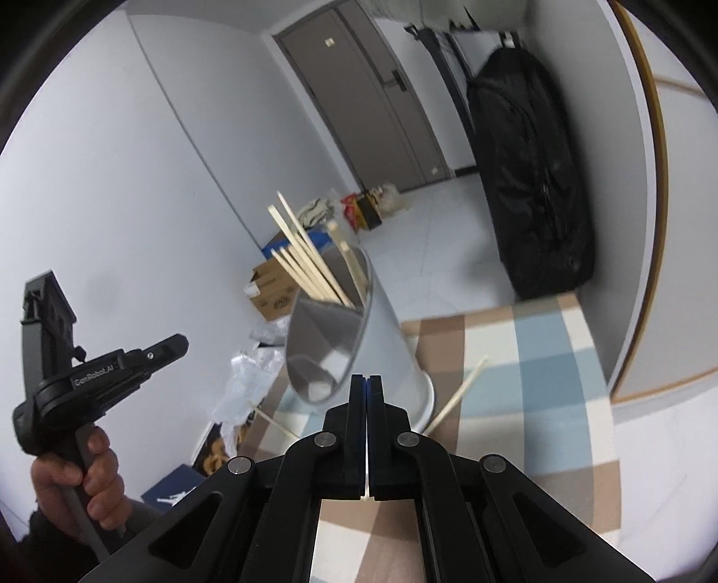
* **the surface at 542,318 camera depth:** 28.1 cm.
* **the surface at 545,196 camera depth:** 29.7 cm.
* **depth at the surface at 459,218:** 150.4 cm.
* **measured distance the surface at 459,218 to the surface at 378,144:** 115.4 cm.
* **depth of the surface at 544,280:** 39.1 cm.
